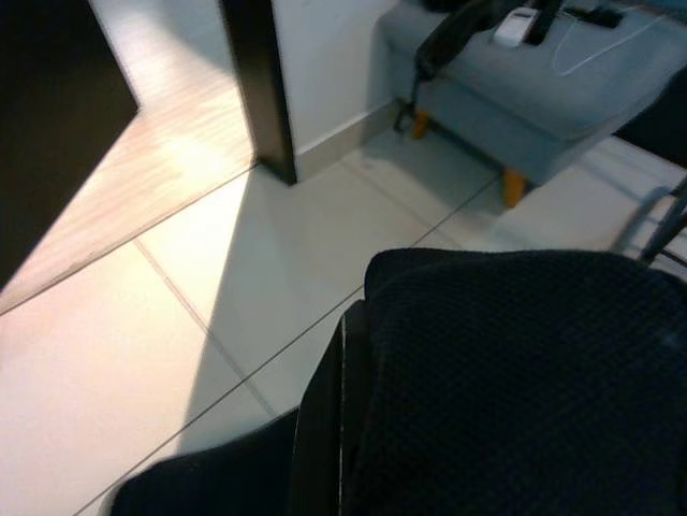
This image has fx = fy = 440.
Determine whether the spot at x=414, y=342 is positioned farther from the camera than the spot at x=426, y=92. no
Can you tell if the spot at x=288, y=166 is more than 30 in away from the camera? yes
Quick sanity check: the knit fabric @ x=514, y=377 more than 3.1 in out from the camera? no
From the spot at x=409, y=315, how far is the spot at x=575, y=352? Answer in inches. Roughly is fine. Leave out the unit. 1
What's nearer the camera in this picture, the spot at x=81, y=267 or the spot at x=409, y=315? spot at x=409, y=315
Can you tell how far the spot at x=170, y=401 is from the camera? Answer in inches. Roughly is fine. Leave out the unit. 34
